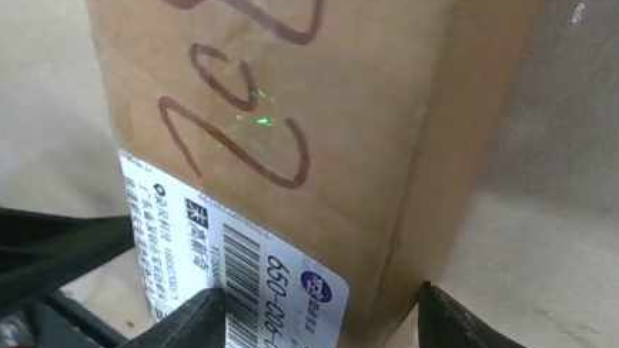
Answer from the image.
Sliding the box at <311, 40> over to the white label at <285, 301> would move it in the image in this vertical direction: down.
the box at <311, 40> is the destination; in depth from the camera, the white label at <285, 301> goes closer
